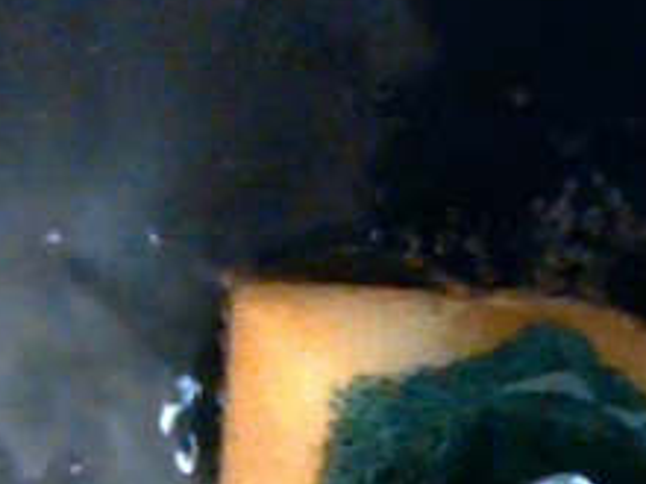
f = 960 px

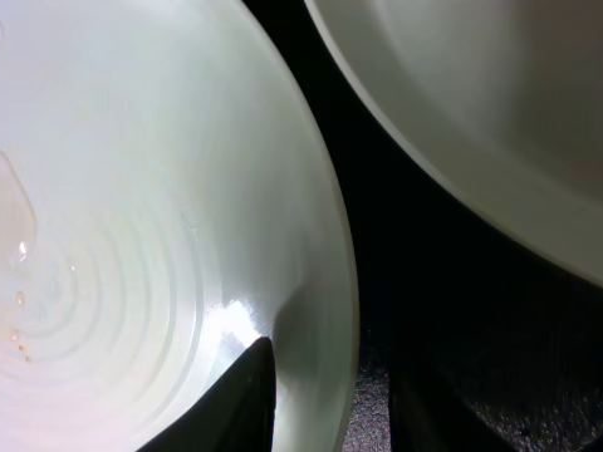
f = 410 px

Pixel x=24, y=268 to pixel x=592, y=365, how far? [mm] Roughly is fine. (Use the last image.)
roughly 148 millimeters
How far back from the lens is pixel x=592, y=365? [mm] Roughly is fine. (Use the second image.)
roughly 87 millimeters
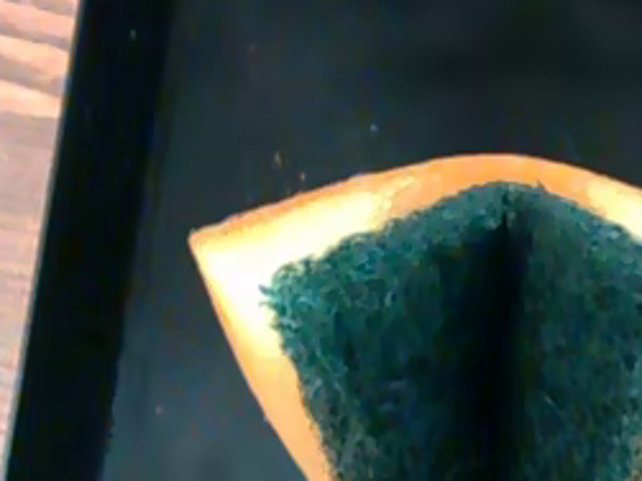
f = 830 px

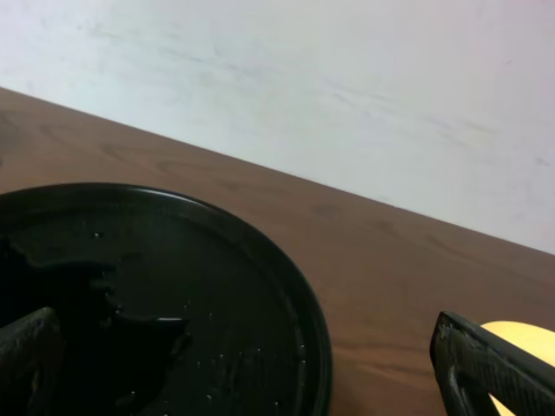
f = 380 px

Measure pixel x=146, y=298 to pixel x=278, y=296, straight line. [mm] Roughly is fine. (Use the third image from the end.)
roughly 37 millimeters
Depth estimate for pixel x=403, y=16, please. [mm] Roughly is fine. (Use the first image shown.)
roughly 91 millimeters
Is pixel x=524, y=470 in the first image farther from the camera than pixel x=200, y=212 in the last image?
no
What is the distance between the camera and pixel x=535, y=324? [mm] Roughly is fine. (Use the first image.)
roughly 81 millimeters
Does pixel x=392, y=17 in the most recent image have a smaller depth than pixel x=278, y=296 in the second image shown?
no
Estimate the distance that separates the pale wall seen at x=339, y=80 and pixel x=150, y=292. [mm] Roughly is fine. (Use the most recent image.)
roughly 401 millimeters
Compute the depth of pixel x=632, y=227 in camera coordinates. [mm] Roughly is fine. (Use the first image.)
roughly 89 millimeters
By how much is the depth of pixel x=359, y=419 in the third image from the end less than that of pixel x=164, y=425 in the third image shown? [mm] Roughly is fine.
138 millimeters
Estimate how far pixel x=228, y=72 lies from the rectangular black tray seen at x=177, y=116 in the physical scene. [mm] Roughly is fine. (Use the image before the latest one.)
roughly 18 millimeters
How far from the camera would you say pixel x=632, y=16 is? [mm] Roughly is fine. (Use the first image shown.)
roughly 86 millimeters
